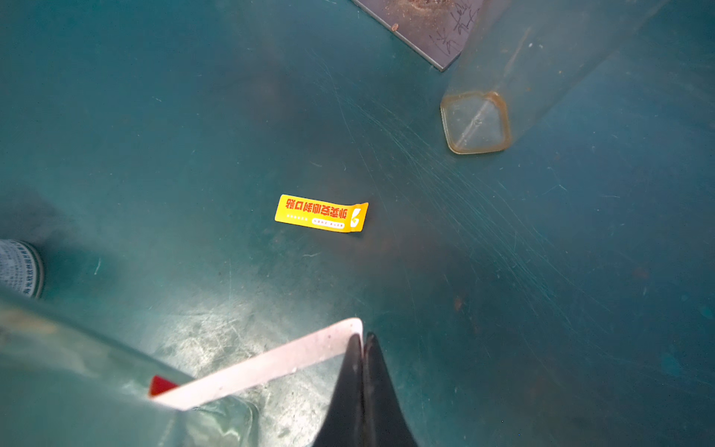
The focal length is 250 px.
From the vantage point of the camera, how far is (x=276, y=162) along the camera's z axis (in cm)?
21.8

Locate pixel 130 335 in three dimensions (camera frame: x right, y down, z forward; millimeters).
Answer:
(-168, 86, 185)

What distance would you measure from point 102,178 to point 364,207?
0.753 ft

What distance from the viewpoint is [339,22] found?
0.26m

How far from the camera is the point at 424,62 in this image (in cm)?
24.1

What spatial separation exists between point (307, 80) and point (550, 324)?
27.4 cm

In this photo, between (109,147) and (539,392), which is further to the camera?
(109,147)

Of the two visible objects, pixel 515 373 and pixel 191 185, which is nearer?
pixel 515 373

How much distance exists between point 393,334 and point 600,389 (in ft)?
0.47

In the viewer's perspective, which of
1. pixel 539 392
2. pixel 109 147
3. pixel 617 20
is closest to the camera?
pixel 617 20

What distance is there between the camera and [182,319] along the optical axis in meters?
0.19

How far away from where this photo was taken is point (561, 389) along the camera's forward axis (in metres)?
0.17

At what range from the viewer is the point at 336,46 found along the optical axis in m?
0.25

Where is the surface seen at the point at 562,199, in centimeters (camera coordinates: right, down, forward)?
(16.7, -0.8, 20.4)

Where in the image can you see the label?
(263, 365)

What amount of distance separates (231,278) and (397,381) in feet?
0.46

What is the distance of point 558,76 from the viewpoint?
0.457 feet

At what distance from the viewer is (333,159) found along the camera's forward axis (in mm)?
217
